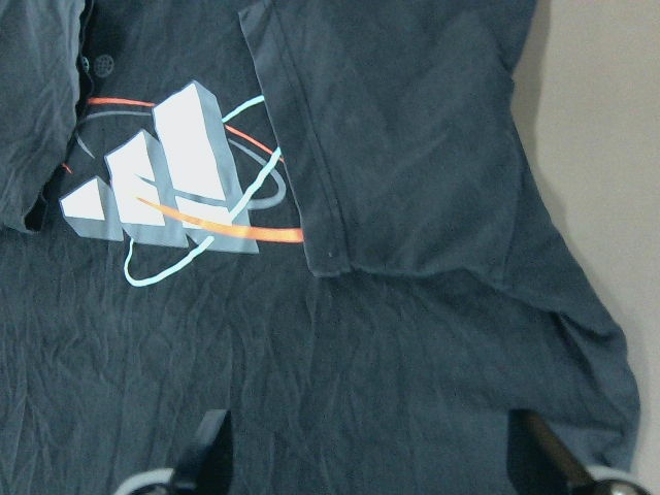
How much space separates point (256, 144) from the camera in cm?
34.3

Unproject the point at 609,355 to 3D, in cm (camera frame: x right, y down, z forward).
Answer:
(14.8, 5.8, 25.3)

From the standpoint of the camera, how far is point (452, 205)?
0.891 ft

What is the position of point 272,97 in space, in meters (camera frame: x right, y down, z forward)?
(-0.040, -0.101, 0.326)

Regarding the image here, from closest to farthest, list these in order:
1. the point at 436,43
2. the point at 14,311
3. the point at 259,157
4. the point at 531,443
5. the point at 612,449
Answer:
1. the point at 531,443
2. the point at 612,449
3. the point at 436,43
4. the point at 259,157
5. the point at 14,311

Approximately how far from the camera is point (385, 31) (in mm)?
306

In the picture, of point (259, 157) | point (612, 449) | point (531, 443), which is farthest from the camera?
point (259, 157)

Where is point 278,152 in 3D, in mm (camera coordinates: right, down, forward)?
(-37, -66, 335)

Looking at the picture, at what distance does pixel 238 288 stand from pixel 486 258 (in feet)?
0.540

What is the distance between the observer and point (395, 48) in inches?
11.94

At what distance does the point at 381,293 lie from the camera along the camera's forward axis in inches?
11.87

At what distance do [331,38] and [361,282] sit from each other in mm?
161

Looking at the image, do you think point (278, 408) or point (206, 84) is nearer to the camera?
point (278, 408)

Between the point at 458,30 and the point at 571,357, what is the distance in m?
0.203

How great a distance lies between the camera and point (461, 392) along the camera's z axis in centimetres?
27.7

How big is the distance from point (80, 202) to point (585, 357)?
0.371 metres

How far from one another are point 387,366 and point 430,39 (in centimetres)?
20.5

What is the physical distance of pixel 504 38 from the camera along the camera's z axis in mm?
284

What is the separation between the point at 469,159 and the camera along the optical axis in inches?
10.82

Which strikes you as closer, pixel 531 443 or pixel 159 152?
pixel 531 443

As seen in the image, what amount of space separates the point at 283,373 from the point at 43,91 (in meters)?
0.308

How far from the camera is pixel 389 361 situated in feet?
0.964

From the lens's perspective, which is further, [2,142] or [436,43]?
[2,142]
